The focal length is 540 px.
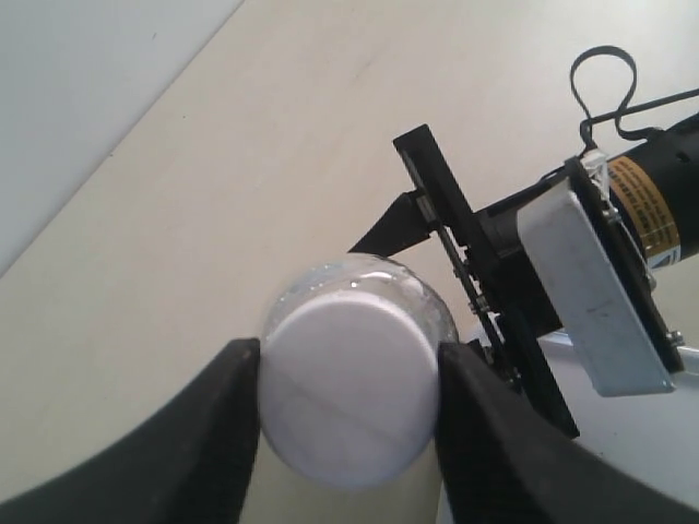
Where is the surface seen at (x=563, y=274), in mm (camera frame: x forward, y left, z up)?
(175, -70, -12)

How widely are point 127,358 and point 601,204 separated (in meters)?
0.296

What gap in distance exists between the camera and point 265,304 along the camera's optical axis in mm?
360

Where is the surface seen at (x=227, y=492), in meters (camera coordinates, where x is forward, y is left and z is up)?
(0.064, 0.014, -0.030)

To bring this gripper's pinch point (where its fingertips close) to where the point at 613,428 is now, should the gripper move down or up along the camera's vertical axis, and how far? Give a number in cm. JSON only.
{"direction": "down", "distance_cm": 7.7}

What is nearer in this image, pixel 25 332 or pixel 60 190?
pixel 25 332

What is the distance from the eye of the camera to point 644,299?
16.9 centimetres

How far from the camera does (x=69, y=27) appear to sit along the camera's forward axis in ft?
1.149

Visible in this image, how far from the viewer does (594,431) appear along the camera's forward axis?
1.015ft

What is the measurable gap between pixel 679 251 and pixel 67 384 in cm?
34.8

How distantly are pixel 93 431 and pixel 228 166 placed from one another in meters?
0.203

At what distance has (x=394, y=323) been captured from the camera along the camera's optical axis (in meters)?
0.103

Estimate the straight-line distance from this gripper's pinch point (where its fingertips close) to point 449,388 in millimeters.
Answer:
25

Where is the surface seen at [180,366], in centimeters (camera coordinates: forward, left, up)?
(34.4, 10.6, -8.2)

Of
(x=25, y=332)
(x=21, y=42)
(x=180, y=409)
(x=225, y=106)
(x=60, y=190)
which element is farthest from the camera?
(x=225, y=106)

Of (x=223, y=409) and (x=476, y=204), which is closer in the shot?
(x=223, y=409)

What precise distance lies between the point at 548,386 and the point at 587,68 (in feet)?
0.994

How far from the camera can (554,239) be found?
0.175 meters

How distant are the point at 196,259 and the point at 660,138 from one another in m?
0.288

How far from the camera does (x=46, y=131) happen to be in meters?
0.367

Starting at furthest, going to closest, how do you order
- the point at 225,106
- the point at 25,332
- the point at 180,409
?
the point at 225,106 > the point at 25,332 > the point at 180,409

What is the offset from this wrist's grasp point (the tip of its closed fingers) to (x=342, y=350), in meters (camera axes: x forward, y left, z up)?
(-0.015, 0.003, 0.010)

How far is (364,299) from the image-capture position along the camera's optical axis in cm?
10.5

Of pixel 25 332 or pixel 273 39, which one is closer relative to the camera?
pixel 25 332

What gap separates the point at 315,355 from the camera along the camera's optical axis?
0.103m

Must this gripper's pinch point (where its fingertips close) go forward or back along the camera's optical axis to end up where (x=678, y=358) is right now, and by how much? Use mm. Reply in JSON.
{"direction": "forward", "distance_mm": 51}

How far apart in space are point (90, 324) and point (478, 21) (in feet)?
1.292
